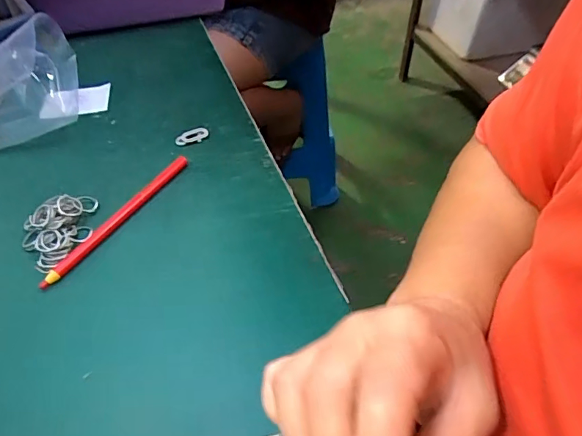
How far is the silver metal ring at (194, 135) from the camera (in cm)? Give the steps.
Opposite edges: (174, 142), (209, 132)
Physical span: about 3.5 cm
Apparent span = sqrt((209 - 174)^2 + (142 - 132)^2) = 36 px
Focal length: about 450 px
Distance from the camera = focal length * physical span / apparent span = 450 * 3.5 / 36 = 43.8 cm
